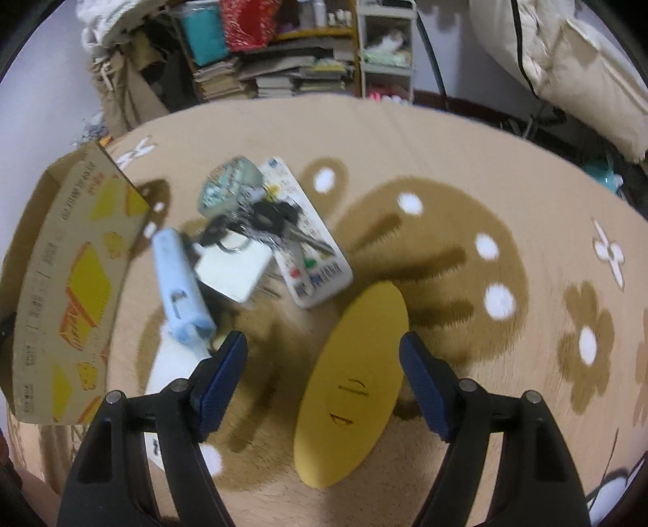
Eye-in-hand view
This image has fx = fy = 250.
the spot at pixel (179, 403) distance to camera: 61 mm
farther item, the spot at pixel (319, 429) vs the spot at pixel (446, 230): the spot at pixel (446, 230)
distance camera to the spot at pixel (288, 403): 143 mm
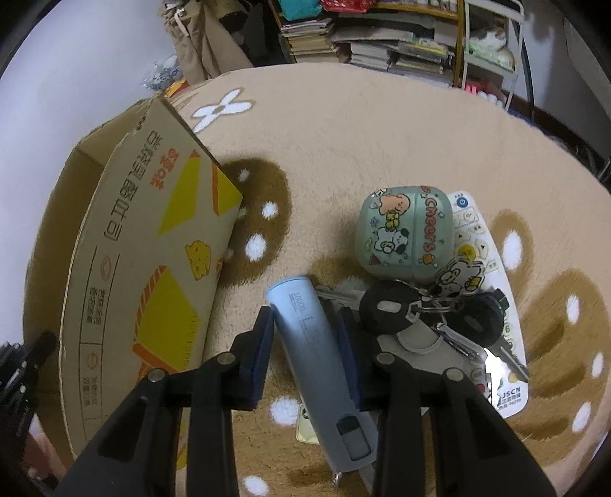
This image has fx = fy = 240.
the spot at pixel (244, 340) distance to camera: 91 mm
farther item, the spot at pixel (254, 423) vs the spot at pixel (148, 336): the spot at pixel (254, 423)
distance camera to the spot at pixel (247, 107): 238 mm
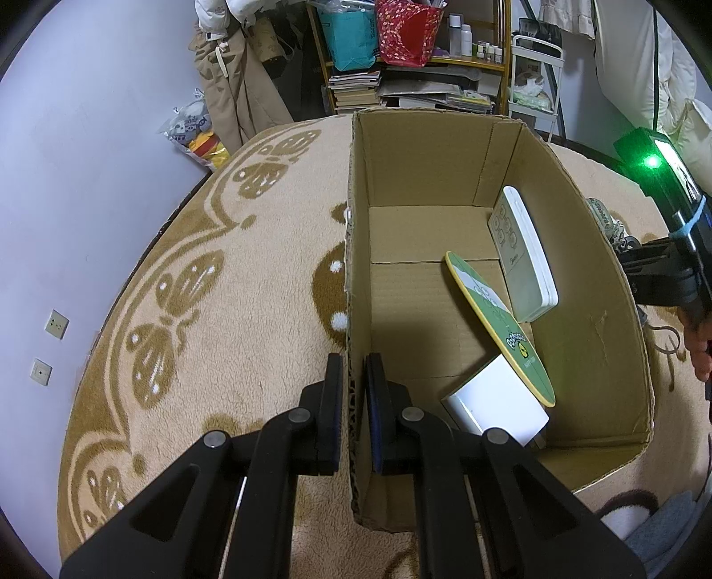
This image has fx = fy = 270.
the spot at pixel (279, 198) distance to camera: 323 mm
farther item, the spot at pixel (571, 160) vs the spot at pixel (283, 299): the spot at pixel (571, 160)
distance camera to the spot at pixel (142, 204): 816 mm
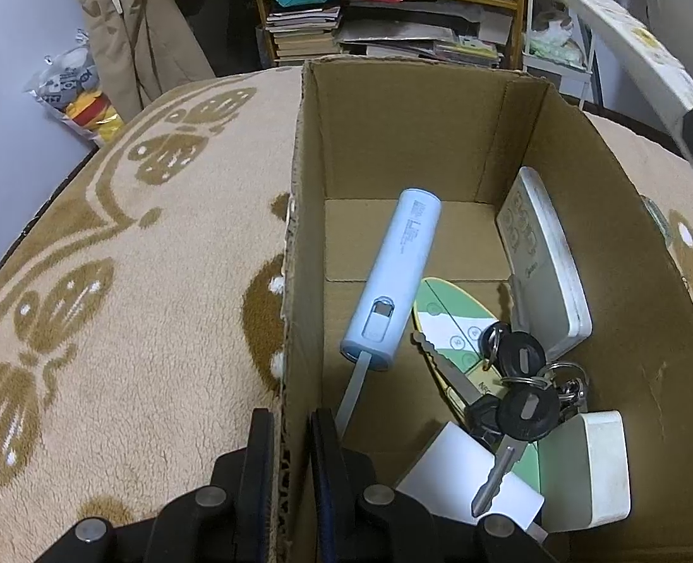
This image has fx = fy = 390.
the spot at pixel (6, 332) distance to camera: 233 mm
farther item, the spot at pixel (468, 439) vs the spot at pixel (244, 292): the spot at pixel (244, 292)
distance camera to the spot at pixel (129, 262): 262 mm
